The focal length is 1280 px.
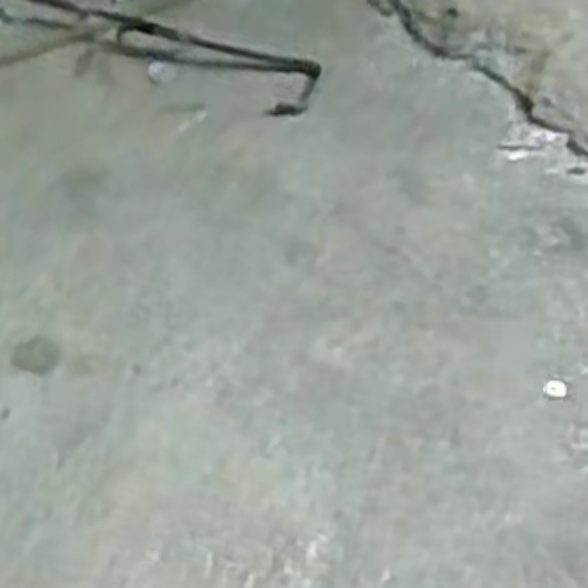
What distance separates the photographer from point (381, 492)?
3.642 ft

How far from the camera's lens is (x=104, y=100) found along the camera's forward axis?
1.403 m

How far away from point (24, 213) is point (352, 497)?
0.417m

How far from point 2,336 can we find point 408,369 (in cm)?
39.0

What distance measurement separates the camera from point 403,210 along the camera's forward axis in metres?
1.311

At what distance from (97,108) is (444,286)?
43.0cm

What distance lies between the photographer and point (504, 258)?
1.272 m

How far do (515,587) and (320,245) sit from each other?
41.3 cm

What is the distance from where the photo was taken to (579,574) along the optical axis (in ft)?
3.420

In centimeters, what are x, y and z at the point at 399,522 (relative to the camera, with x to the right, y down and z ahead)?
(9.1, 19.7, 108.8)

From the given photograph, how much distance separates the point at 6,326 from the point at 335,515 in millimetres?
380

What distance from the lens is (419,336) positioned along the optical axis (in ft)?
4.013

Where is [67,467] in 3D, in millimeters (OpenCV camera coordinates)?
(-200, 154, 1137)

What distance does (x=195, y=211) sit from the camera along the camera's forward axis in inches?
51.26

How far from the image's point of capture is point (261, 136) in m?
1.426

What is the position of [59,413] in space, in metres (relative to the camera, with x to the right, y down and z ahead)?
(-0.213, 0.110, 1.179)

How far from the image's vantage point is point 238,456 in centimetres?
113.9

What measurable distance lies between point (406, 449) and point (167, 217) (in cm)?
33.4
